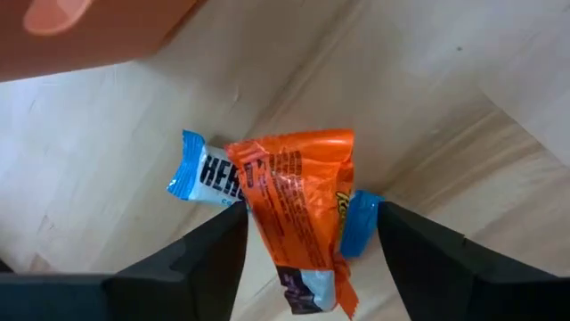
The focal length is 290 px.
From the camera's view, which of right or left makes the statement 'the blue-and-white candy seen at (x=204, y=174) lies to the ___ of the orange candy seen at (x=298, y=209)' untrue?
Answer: Right
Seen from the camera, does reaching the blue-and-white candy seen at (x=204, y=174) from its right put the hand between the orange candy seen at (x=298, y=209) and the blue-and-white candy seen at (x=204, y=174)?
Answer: Yes
